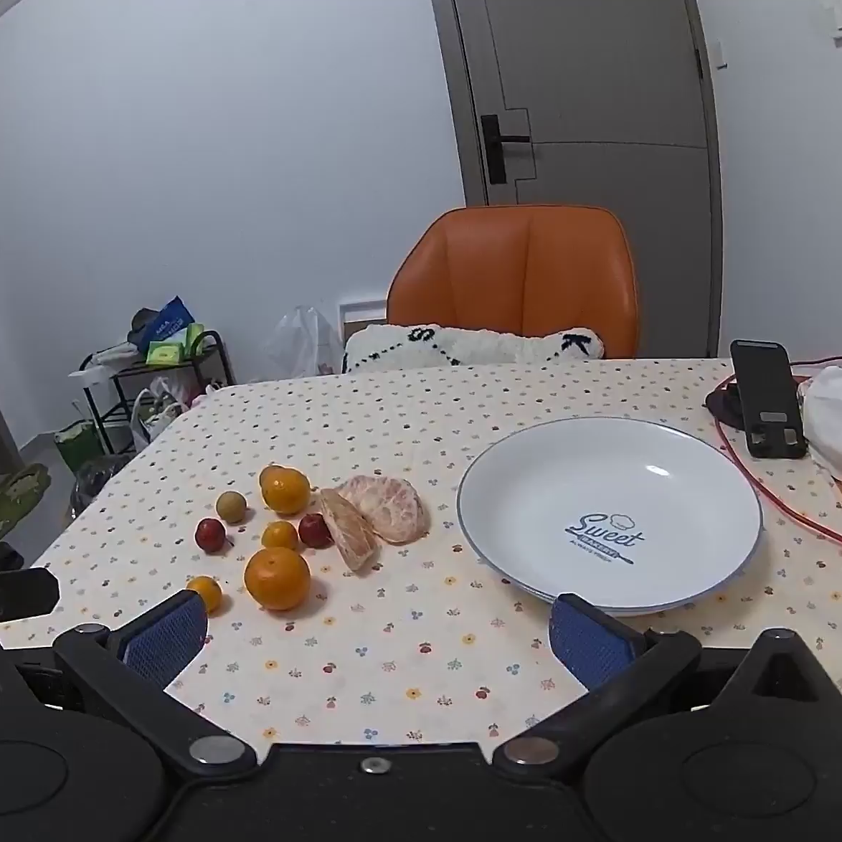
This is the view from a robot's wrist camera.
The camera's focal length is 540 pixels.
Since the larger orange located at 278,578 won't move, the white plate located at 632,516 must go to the left in the image to meet it.
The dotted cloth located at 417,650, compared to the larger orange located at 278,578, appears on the right side in the image.
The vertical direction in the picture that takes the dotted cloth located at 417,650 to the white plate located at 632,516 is up.
